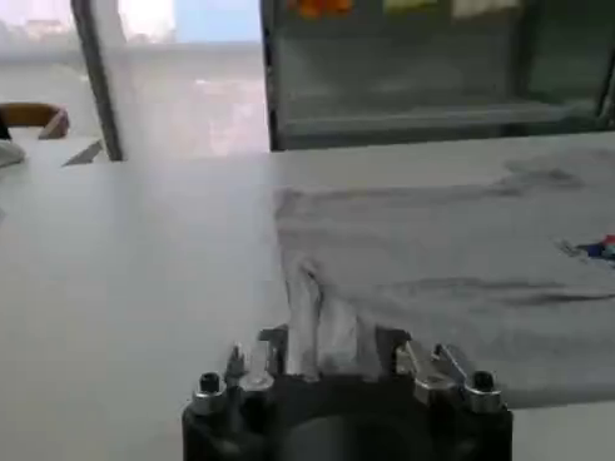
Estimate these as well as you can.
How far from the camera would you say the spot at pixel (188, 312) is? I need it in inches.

12.3

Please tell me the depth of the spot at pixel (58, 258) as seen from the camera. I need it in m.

0.395

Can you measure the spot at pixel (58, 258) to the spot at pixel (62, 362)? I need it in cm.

16.0

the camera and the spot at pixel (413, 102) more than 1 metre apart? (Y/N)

Y.

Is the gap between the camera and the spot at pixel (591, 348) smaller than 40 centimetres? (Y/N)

Y.

